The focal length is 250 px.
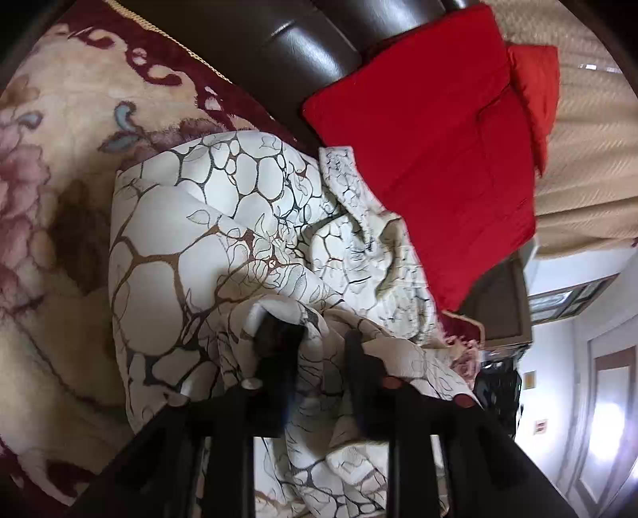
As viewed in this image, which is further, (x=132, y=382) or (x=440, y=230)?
(x=440, y=230)

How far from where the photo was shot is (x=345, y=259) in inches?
9.43

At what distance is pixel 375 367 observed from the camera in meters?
0.086

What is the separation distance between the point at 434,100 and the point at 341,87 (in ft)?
0.578

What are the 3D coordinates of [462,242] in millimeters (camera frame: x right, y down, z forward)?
(390, -85, 576)

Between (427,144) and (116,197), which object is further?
(427,144)

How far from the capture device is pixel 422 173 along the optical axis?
409mm

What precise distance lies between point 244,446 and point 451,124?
51.4 cm

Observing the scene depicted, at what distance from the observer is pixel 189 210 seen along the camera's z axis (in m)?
0.106

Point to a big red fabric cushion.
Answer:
[430,167]

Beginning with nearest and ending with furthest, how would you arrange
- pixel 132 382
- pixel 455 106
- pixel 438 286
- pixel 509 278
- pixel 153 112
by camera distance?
pixel 132 382
pixel 153 112
pixel 455 106
pixel 438 286
pixel 509 278

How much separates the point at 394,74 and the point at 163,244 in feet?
1.209

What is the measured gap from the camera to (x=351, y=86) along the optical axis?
25.8 centimetres

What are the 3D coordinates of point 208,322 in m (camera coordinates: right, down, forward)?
(-0.044, 0.020, 0.091)

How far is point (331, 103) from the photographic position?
270mm

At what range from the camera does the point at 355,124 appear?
0.298 m

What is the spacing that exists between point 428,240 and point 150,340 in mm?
566

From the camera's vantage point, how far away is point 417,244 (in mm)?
529
